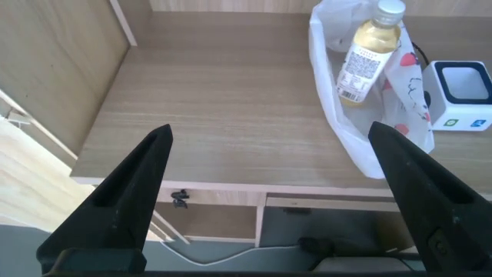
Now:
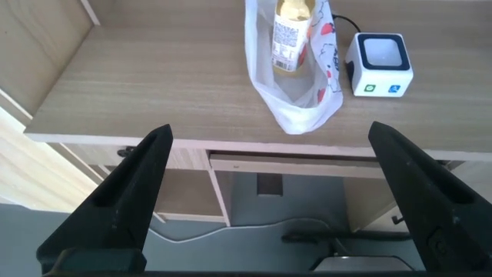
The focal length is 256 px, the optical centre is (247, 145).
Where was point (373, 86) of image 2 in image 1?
[456, 121]
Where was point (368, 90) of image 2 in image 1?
[448, 124]
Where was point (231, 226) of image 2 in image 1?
[259, 247]
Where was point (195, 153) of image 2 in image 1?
[255, 195]
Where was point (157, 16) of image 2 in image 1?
[198, 35]
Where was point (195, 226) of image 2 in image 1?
[221, 248]
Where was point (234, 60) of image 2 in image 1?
[290, 87]
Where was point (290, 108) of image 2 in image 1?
hidden
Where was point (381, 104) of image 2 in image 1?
[461, 139]
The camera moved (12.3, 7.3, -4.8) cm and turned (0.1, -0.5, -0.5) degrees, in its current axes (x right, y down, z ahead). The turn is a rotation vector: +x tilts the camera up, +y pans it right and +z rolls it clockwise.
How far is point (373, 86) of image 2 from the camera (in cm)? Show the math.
In image 1: (456, 121)
Lens distortion: small
With the camera's turn undone = (456, 121) rotated by (-0.1, 0.5, 0.5) degrees = (460, 123)
Disparity in x = 460 - 373 = 87 px
Pixels from centre = 460 - 247 = 213 px
Depth = (focal length × move right - pixels from centre × move ahead) / disparity = (256 × 12.3 - 213 × (-4.8)) / 87 = (3148.8 - (-1022.4)) / 87 = 4171.2 / 87 = 47.9 cm
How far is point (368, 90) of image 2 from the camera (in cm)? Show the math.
In image 1: (448, 124)
Lens distortion: small
With the camera's turn undone = (448, 124) rotated by (-0.1, 0.5, 0.5) degrees = (452, 126)
Disparity in x = 452 - 368 = 84 px
Pixels from centre = 452 - 247 = 205 px
Depth = (focal length × move right - pixels from centre × move ahead) / disparity = (256 × 12.3 - 205 × (-4.8)) / 84 = (3148.8 - (-984)) / 84 = 4132.8 / 84 = 49.2 cm
